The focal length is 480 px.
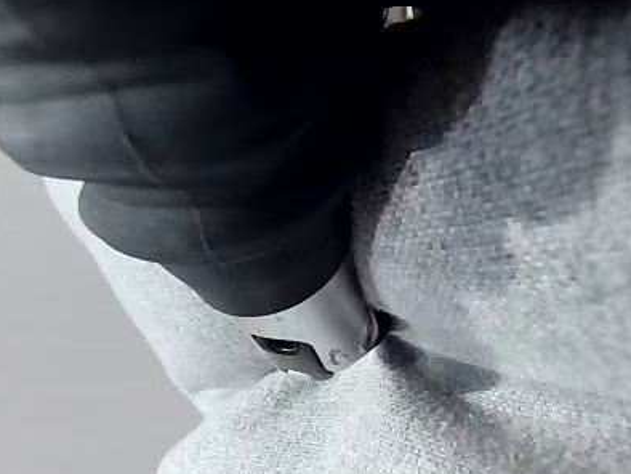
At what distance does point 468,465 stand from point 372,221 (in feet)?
0.137

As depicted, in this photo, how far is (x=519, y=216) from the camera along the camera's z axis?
6.2 centimetres

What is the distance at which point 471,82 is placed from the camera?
0.062 metres

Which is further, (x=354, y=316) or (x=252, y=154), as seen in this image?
(x=354, y=316)

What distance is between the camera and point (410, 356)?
0.309 ft

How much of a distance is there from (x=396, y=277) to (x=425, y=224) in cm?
1.0

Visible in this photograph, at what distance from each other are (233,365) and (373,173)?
0.259ft

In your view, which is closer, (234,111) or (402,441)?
(234,111)

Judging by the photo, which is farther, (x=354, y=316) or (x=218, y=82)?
(x=354, y=316)

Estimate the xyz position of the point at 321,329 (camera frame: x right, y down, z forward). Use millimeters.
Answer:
(1, 17, 87)

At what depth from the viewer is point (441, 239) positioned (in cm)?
6.8

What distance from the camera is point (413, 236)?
7.0cm

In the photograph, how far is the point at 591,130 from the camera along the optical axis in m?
0.054

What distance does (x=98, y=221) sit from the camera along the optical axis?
7.1cm

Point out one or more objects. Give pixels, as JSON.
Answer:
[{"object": "cloth", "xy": [540, 381]}]

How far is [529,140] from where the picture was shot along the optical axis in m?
0.059

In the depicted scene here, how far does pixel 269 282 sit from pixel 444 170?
3.0 centimetres

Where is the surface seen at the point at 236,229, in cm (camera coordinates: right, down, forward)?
(-1.1, -0.1, 6.7)
